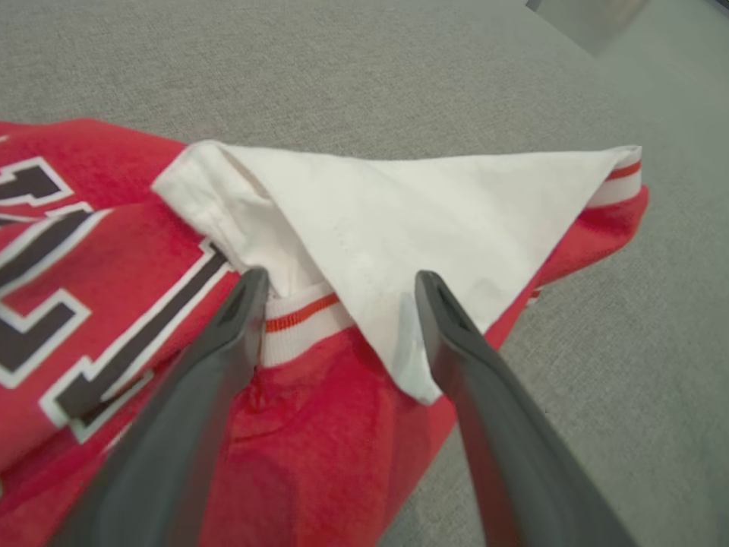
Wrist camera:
depth check: the spot at pixel <279, 236> vs the spot at pixel <718, 397>, which is farther
(A) the spot at pixel <279, 236>
(B) the spot at pixel <718, 397>
B
Distance of the spot at pixel <547, 126> from the lens?
(A) 26.6 centimetres
(B) 13.5 centimetres
A
Say which is more distant from the camera: the spot at pixel <525, 115> or the spot at pixel <541, 181>.
(A) the spot at pixel <541, 181>
(B) the spot at pixel <525, 115>
B
What's the depth of the spot at pixel <512, 194> in this frame?
(A) 13.4 centimetres
(B) 4.6 centimetres
(C) 2.7 centimetres
(D) 7.8 centimetres
A
How far off is the spot at pixel <124, 55> from whoever took this picture?
(A) 16.7 centimetres
(B) 8.8 centimetres
A
